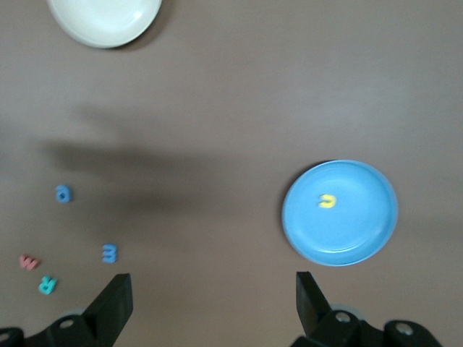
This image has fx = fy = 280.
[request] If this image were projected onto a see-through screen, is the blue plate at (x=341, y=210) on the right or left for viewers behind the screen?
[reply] left
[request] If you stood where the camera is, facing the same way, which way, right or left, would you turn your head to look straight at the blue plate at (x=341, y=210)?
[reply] right
